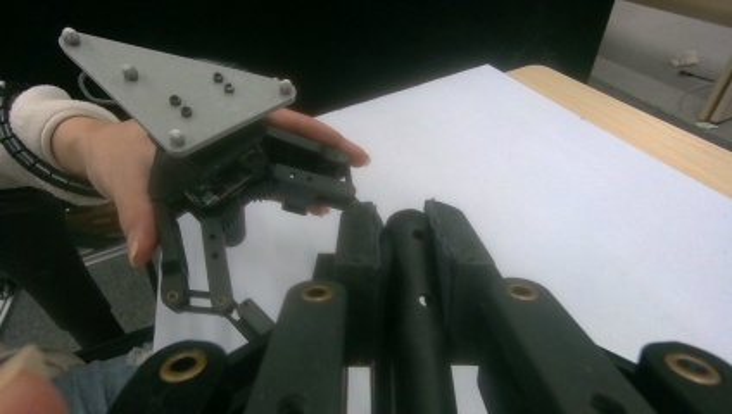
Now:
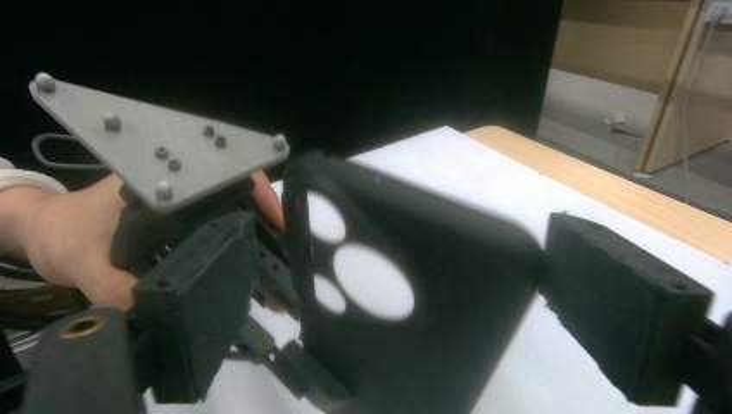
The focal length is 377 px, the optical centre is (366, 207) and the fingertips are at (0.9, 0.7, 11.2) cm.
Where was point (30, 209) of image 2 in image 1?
[86, 139]
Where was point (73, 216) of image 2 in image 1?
[119, 147]
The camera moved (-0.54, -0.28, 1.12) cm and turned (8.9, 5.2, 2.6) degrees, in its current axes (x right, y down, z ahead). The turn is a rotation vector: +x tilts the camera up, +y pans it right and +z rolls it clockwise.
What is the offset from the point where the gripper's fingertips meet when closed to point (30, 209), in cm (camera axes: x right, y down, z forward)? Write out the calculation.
In image 1: (86, 139)
Lens distortion: small
With the camera's turn undone = (86, 139) rotated by (-8.9, -5.2, -2.6) degrees = (32, 210)
Shift in x = 32 - 30 = 2 px, too small to triangulate
Depth by eye ~ 19.1 cm
Right of the camera ~ -17.2 cm
Down from the camera ~ 0.1 cm
From the fingertips = (right, down, depth) - fingertips = (-17.2, 0.1, 19.1) - (0.9, 0.7, 11.2) = (-18.1, -0.6, 7.9) cm
Between the fingers? no
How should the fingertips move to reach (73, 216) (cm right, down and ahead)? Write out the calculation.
In image 1: (119, 147)
Lens distortion: small
With the camera's turn undone = (119, 147) rotated by (-8.9, -5.2, -2.6) degrees = (69, 217)
Shift in x = 69 - 73 = -4 px, too small to triangulate
Depth by eye ~ 17.5 cm
Right of the camera ~ -13.8 cm
Down from the camera ~ 0.4 cm
From the fingertips = (right, down, depth) - fingertips = (-13.8, 0.4, 17.5) - (0.9, 0.7, 11.2) = (-14.7, -0.3, 6.3) cm
Between the fingers? no
